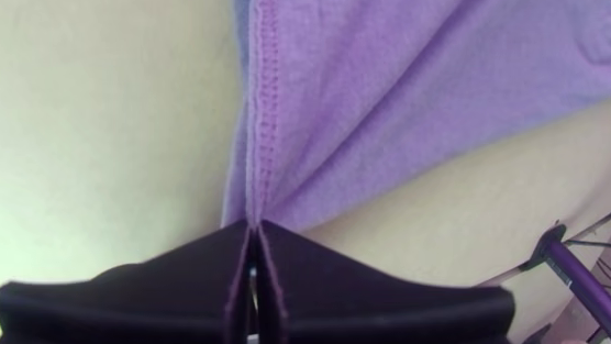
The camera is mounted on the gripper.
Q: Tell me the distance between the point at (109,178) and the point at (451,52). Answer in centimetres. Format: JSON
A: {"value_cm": 19.4}
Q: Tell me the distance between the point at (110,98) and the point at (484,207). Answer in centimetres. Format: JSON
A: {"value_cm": 26.6}
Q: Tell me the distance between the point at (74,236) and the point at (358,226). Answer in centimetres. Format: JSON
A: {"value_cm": 17.2}
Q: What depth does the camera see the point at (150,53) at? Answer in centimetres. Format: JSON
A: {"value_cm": 14.8}
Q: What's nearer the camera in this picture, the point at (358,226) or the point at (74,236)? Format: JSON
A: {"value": "point at (74,236)"}
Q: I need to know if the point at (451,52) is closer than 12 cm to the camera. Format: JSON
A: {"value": false}
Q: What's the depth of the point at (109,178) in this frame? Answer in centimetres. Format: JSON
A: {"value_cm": 17.3}
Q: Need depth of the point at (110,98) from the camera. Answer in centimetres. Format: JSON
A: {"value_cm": 15.2}
